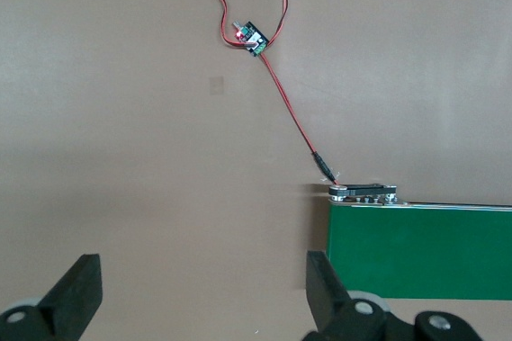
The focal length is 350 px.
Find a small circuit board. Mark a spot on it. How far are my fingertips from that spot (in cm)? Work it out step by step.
Where the fingertips would meet: pixel (205, 260), depth ≈ 16.4 cm
Small circuit board: pixel (247, 34), depth ≈ 57.1 cm
Forward = object depth − fingertip depth = 57.1 − 16.4 = 40.7 cm
Right of the fingertips ≈ 4.3 cm
Down from the fingertips ≈ -21.7 cm
Total distance = √(forward² + right² + down²) = √(40.7² + 4.3² + (-21.7)²) = 46.3 cm
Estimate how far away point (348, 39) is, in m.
0.590
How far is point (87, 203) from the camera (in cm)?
58.0
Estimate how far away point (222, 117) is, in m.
0.585
